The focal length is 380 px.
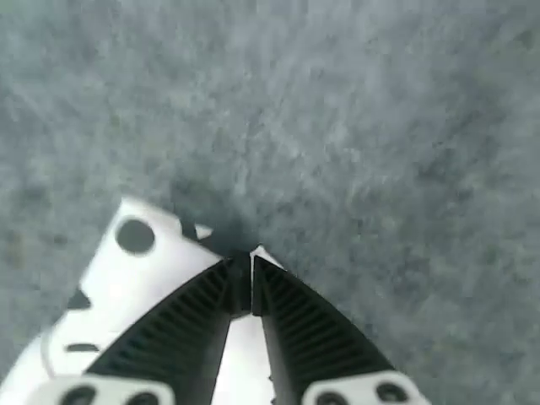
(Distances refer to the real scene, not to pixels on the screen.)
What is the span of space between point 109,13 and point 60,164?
0.170 ft

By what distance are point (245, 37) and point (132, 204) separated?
68mm

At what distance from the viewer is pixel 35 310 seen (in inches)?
5.38

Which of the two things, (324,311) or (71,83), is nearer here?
(324,311)

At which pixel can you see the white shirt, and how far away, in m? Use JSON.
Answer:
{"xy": [126, 279], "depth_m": 0.136}

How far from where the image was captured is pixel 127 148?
12.9cm

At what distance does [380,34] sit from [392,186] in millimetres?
52

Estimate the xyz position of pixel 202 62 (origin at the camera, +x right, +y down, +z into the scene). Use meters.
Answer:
(-0.025, -0.047, 0.126)

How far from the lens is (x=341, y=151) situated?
0.444ft

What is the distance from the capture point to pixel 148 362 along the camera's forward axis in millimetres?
83

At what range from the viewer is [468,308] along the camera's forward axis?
0.150m

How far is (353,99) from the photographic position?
0.434 ft

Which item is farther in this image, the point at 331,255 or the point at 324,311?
the point at 331,255

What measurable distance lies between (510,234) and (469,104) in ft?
0.172

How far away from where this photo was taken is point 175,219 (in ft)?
0.443

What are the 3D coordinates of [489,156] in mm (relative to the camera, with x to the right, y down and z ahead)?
(77, -17, 140)

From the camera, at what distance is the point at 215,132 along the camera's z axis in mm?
131

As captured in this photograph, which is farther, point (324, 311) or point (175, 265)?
point (175, 265)
